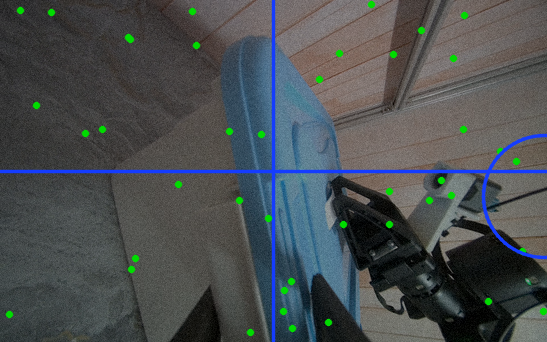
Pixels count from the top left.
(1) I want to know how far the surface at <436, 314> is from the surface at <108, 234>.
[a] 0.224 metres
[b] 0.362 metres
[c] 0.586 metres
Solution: [b] 0.362 metres
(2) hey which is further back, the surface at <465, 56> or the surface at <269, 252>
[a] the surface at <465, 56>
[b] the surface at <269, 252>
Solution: [a] the surface at <465, 56>
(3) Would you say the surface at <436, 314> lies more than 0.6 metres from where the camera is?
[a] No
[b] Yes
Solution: [a] No
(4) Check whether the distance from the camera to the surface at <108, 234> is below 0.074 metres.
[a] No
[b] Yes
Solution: [a] No
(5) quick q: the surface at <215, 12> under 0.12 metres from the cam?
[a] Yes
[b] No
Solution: [b] No
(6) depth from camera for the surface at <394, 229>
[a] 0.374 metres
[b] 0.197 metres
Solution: [b] 0.197 metres
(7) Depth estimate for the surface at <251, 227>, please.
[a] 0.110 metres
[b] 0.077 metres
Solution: [b] 0.077 metres
